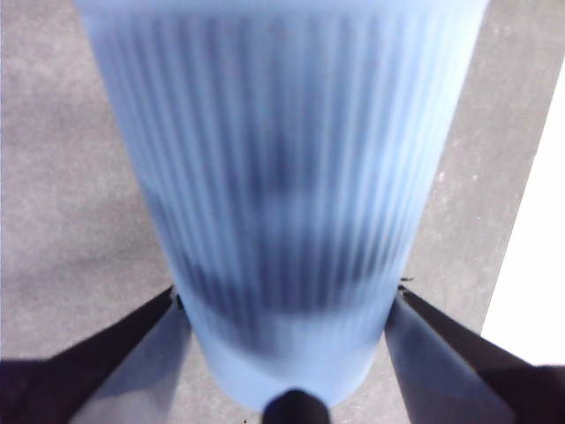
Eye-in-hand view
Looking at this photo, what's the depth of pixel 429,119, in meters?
0.069 m
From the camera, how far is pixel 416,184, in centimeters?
7.8 cm
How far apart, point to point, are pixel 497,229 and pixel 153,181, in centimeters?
64.9 cm
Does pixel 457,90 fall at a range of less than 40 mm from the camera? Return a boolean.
false
